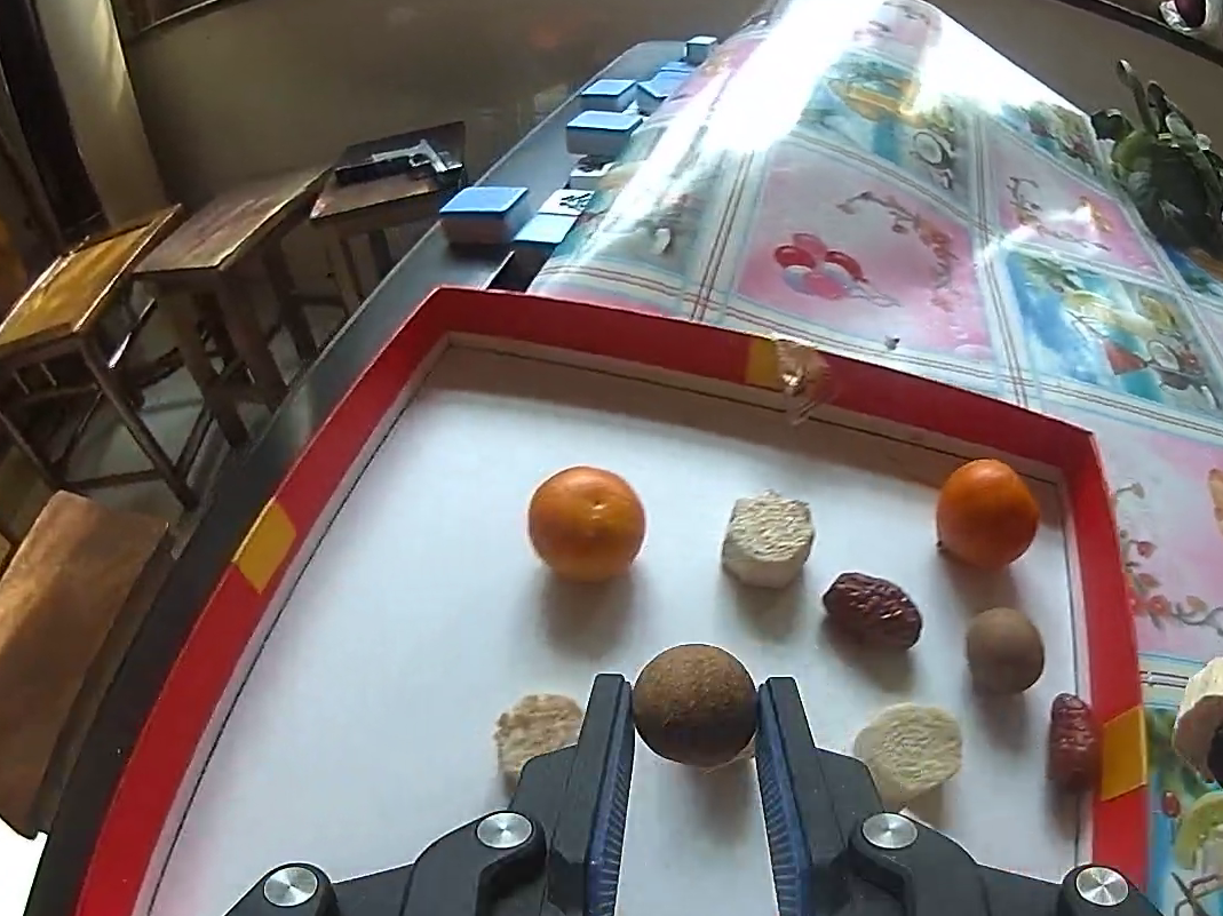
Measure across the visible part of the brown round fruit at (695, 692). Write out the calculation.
Physical size ≈ 2.1 cm
Edge pixels: (695, 644), (695, 766)
Size in pixels = 766 - 644 = 122 px
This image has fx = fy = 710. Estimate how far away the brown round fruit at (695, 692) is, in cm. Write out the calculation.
Distance from the camera = focal length · physical size / size in pixels = 710 · 2.1 / 122 = 12.2 cm
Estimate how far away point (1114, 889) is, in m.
0.062
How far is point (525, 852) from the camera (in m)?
0.075
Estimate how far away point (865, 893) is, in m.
0.073
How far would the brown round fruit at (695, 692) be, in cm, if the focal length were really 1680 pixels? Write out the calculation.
Distance from the camera = focal length · physical size / size in pixels = 1680 · 2.1 / 122 = 28.9 cm
